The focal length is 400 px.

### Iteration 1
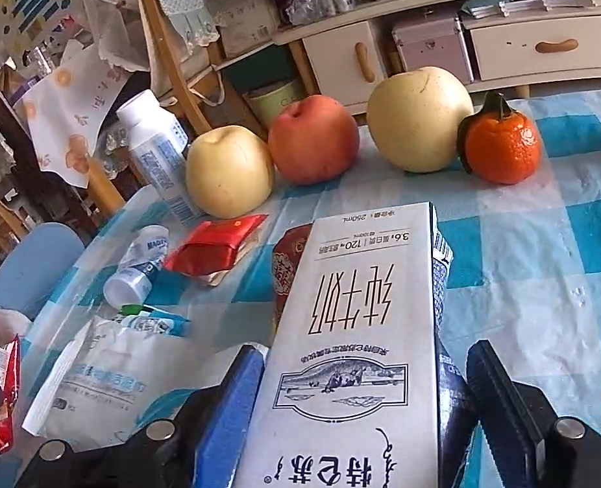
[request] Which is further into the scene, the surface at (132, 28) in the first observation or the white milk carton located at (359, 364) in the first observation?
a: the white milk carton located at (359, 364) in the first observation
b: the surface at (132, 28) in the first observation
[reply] b: the surface at (132, 28) in the first observation

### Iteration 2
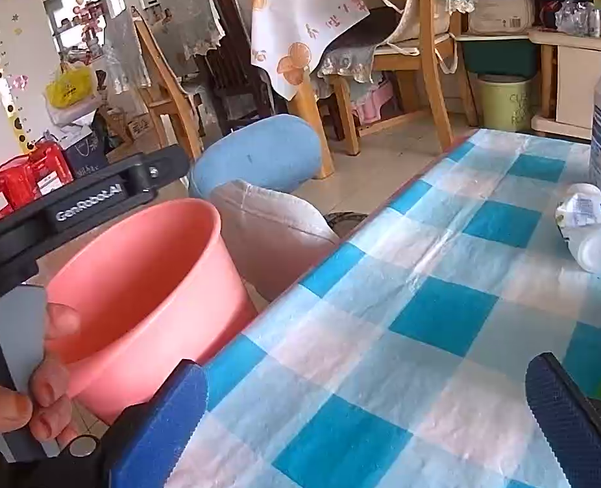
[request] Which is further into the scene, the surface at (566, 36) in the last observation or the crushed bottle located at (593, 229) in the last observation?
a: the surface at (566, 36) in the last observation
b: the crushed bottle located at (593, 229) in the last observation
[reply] a: the surface at (566, 36) in the last observation

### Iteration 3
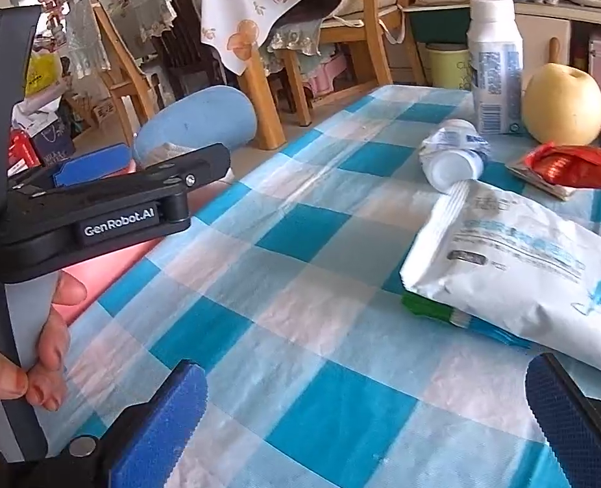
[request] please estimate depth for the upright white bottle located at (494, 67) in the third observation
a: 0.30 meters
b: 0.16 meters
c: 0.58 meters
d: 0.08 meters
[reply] a: 0.30 meters
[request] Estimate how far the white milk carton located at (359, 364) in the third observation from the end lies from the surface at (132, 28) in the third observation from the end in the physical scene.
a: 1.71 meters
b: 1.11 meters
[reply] a: 1.71 meters
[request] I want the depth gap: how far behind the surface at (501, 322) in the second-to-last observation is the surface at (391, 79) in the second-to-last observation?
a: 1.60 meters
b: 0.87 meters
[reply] a: 1.60 meters
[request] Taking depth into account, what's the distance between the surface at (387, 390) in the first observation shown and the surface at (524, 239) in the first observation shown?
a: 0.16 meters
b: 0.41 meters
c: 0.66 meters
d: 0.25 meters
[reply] a: 0.16 meters
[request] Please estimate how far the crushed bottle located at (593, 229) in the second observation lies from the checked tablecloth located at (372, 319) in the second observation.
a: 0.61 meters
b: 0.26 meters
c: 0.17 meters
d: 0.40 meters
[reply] c: 0.17 meters
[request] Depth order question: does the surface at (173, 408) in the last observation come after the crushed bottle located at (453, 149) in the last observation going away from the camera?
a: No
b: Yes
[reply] a: No
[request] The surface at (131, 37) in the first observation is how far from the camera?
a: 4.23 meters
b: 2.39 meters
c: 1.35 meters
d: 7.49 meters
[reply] c: 1.35 meters
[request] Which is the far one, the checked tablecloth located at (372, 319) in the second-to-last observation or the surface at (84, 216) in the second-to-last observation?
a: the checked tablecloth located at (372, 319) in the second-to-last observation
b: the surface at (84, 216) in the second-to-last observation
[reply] a: the checked tablecloth located at (372, 319) in the second-to-last observation
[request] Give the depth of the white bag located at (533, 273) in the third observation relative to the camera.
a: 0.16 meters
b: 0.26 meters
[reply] a: 0.16 meters
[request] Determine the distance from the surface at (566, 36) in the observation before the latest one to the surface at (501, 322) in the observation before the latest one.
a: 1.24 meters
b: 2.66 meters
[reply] a: 1.24 meters
